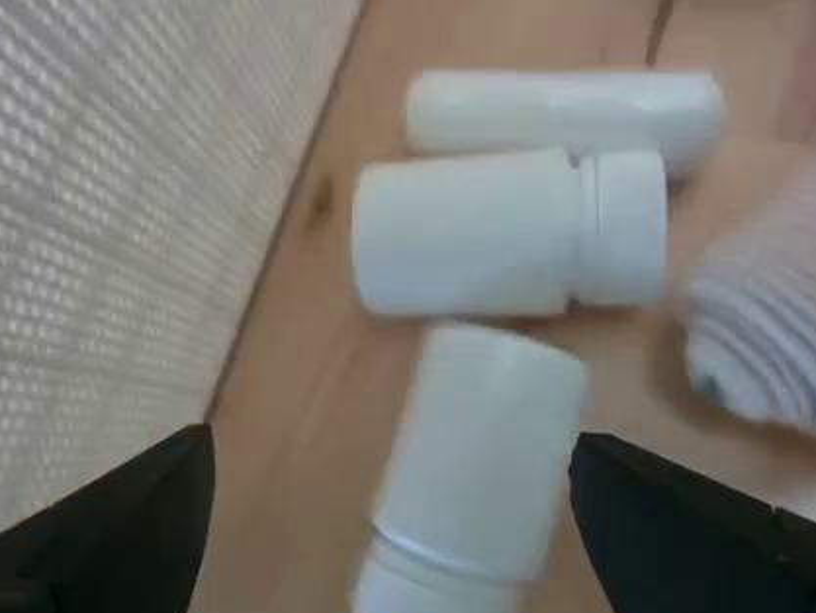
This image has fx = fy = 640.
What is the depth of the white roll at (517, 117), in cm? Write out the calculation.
Real size ~ 7.8 cm
Opposite edges: (405, 114), (720, 125)
Apparent size = sqrt((720 - 405)**2 + (125 - 114)**2) = 315 px
Depth = focal length * real size / apparent size = 640 * 7.8 / 315 = 15.8 cm
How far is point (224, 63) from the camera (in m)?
0.148
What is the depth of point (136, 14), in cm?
11.8
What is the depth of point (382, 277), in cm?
16.5
